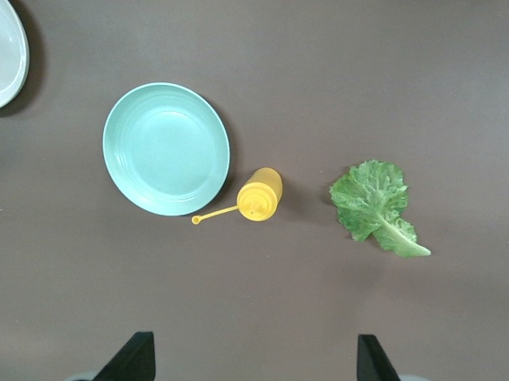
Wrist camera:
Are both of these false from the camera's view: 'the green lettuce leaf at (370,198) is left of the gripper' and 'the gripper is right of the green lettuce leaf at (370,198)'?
yes
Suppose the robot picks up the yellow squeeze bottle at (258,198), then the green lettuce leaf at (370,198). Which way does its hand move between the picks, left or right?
right
